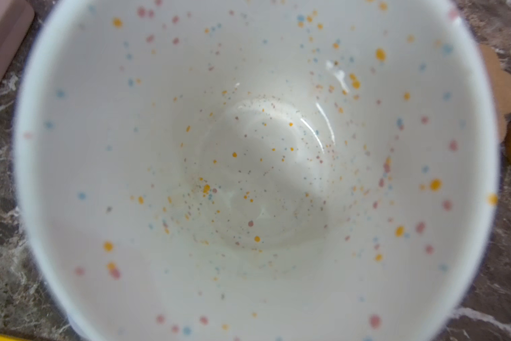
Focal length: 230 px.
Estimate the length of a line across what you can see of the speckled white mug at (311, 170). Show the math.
Actual size: about 9.1 cm
Opposite edges: (15, 170), (497, 170)
Size in pixels = 497 - 15 = 482 px
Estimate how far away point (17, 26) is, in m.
0.270
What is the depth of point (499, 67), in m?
0.263
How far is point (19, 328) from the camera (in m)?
0.215
